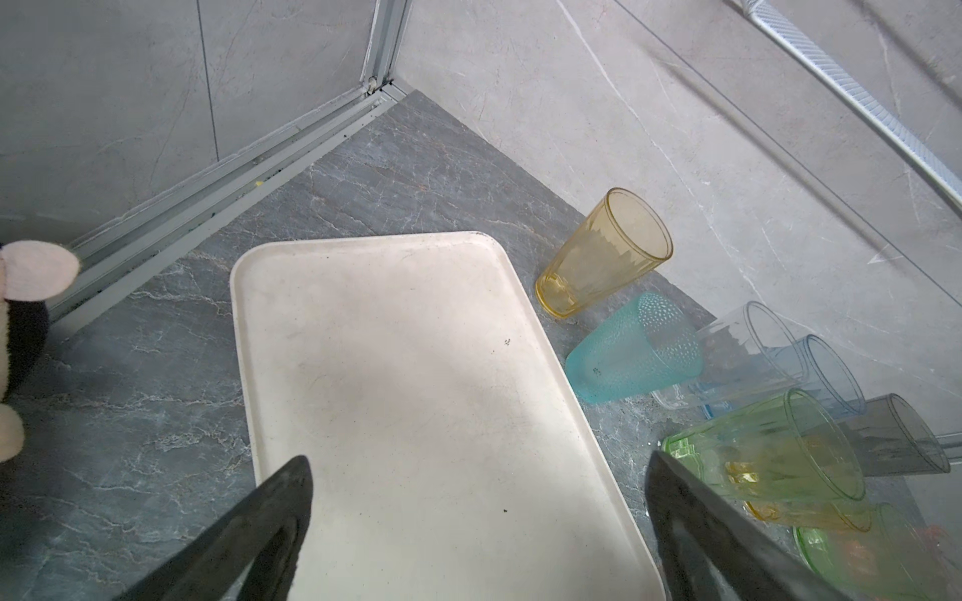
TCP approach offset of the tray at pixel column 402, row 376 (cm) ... 16.3
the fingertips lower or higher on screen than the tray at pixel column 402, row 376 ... lower
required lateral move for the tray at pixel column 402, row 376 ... left
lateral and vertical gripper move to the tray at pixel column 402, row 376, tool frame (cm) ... 6.6 left, 10.6 down
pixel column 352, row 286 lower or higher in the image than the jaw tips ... higher
